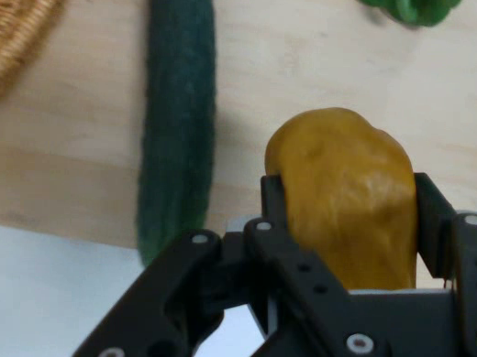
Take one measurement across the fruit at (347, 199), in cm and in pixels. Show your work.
Physical size ~ 4.0 cm
Edges: (285, 199), (415, 199)
Apparent size = 415 - 285 = 130 px
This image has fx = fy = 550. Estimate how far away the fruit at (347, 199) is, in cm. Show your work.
Distance = focal length * physical size / apparent size = 550 * 4.0 / 130 = 16.9 cm
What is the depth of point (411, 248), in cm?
16.9
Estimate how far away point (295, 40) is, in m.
0.337
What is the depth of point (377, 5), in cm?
33.3
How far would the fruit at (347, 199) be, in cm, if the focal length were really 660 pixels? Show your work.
Distance = focal length * physical size / apparent size = 660 * 4.0 / 130 = 20.3 cm
